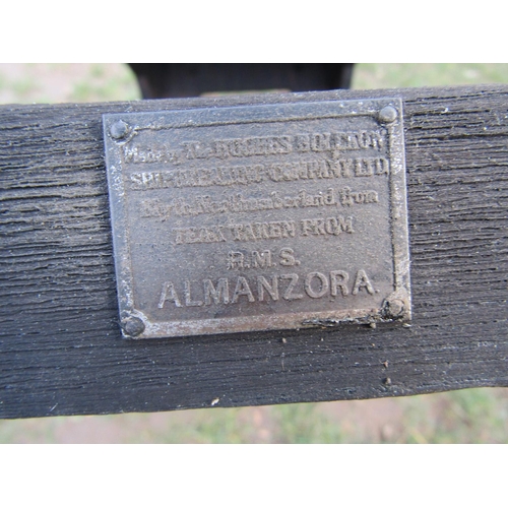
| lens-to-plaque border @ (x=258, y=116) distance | 0.14 m |
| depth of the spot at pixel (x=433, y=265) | 0.14 m |
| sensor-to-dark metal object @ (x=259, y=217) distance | 0.14 m |
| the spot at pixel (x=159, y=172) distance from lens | 0.14 m |
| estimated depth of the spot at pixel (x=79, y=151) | 0.14 m |
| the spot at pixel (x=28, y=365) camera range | 0.15 m |
